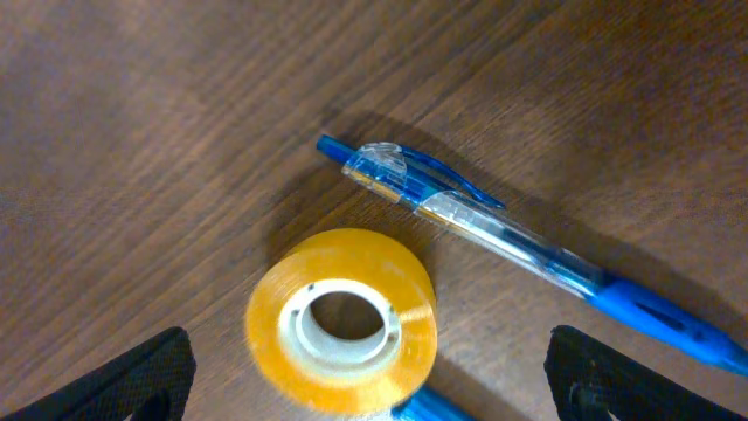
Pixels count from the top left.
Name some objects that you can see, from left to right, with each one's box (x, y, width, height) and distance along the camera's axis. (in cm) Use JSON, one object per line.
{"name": "yellow tape roll", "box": [245, 229, 192, 186], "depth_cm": 11.4}
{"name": "blue pen", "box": [317, 136, 431, 239], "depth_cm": 10.6}

